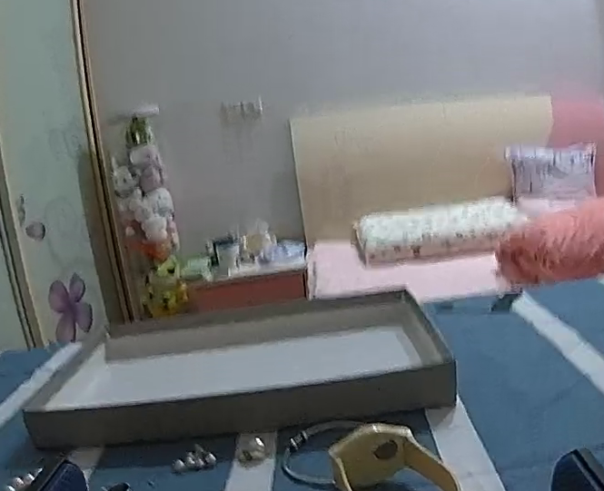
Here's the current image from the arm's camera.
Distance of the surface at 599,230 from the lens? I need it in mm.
I'd estimate 1248 millimeters.
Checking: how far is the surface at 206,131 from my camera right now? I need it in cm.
The camera is 243.6 centimeters from the surface at 206,131.
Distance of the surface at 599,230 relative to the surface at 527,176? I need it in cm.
105.4 centimeters or so.
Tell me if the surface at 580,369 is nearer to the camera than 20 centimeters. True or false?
False.
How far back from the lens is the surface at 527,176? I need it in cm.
Approximately 224.5 centimeters.
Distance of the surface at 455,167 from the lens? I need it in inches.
The camera is 92.7 inches from the surface at 455,167.
